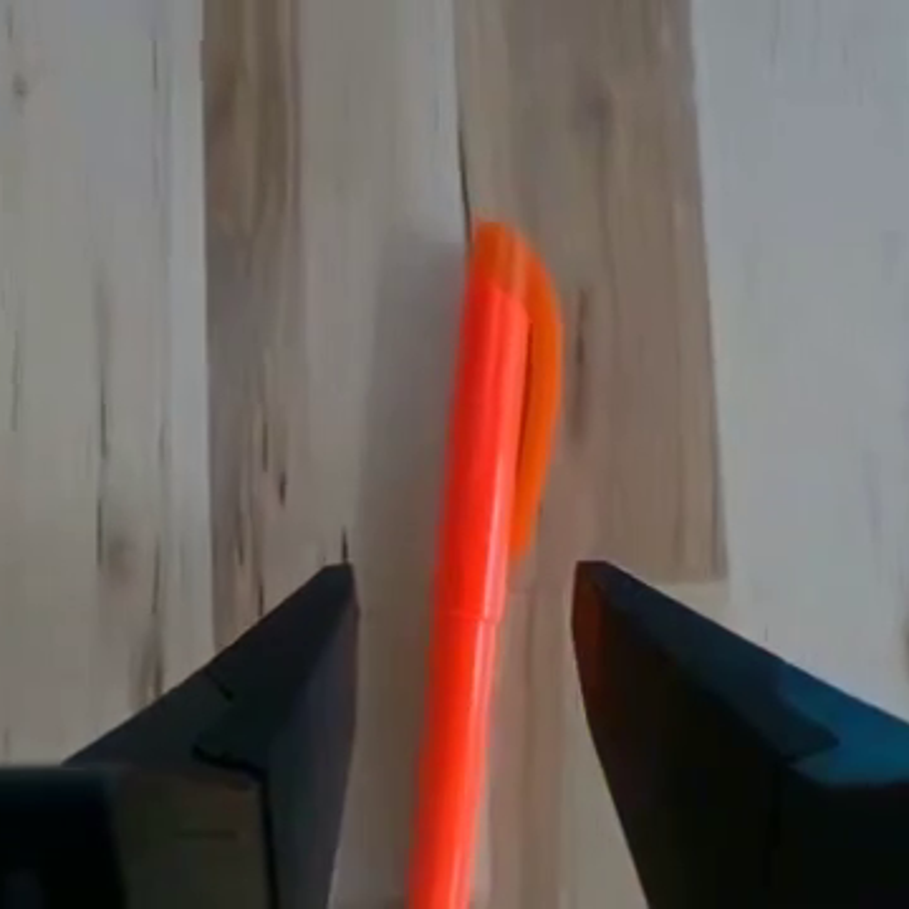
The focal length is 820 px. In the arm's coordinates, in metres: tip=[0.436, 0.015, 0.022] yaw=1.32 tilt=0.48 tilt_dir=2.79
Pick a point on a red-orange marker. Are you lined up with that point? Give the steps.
Red-orange marker: at (475, 506)
Where the gripper would land: (460, 588)
Offset right in the picture ~ 0.003 m
Offset up in the picture ~ 0.013 m
Picture right, in the arm's axes = (cos(yaw), sin(yaw)) = (cos(1.32), sin(1.32)) = (0.248, 0.969)
Picture up, in the arm's axes = (-sin(yaw), cos(yaw)) = (-0.969, 0.248)
Move = offset right * picture right + offset up * picture up = 0.003 * (0.248, 0.969) + 0.013 * (-0.969, 0.248) = (-0.012, 0.006) m
Goal = tip + move = (0.436, 0.015) + (-0.012, 0.006) = (0.424, 0.021) m
Distance to move = sqrt((-0.012)**2 + 0.006**2) = 0.013 m
Lined up (within 0.02 m)? 0.013 < 0.02, so yes
